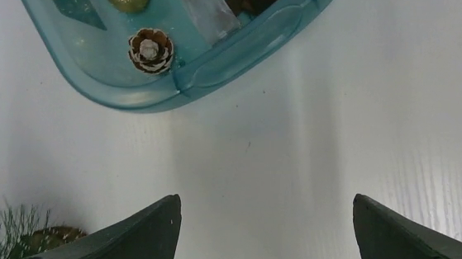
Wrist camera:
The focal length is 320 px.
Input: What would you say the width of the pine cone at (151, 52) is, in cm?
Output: The estimated width of the pine cone at (151, 52) is 3.8 cm.
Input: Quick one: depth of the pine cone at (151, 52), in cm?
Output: The pine cone at (151, 52) is at a depth of 28.0 cm.
